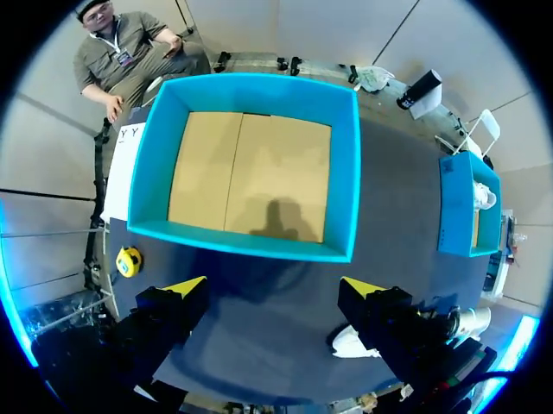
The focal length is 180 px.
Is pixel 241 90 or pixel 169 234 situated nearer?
pixel 169 234

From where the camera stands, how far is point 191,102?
0.334 metres

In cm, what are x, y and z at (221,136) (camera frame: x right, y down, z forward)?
(-12.1, -17.1, 38.1)

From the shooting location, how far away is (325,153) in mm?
387

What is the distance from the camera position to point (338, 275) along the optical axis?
0.388 m

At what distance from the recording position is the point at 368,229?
1.283ft

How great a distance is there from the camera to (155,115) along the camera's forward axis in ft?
0.845

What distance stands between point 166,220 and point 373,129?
1.853 ft

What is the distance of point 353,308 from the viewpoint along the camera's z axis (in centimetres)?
8.1

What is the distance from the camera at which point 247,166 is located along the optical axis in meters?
0.382

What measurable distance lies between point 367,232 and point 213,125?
17.43 inches

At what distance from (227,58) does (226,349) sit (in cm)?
198.3

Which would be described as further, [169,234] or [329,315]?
[329,315]

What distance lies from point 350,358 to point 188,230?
569 millimetres

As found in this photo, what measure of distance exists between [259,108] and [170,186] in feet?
0.888

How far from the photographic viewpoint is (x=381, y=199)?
39.3cm

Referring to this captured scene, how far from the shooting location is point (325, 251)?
0.288 metres

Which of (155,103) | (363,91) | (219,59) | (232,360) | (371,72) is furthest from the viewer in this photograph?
(363,91)

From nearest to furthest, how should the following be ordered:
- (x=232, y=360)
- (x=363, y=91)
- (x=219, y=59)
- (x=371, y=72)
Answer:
(x=232, y=360) < (x=371, y=72) < (x=219, y=59) < (x=363, y=91)

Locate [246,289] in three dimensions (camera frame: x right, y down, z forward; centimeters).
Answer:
(-6.3, 17.6, 38.2)

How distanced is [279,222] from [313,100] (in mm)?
261

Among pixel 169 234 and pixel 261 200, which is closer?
pixel 169 234

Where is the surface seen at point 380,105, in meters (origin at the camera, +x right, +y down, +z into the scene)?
(0.934, -0.935, 1.214)
